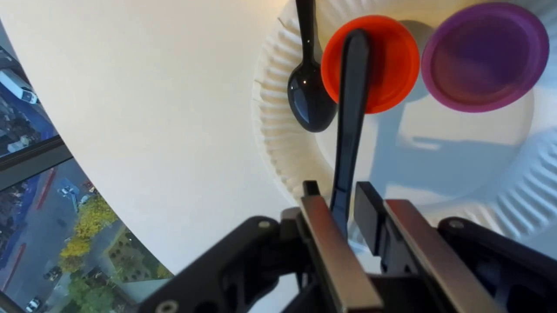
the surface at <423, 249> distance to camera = 93 millimetres.
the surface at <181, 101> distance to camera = 285 millimetres.
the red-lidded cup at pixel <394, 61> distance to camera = 163 millimetres.
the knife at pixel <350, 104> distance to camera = 162 millimetres.
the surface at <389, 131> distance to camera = 235 millimetres.
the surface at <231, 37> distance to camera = 244 millimetres.
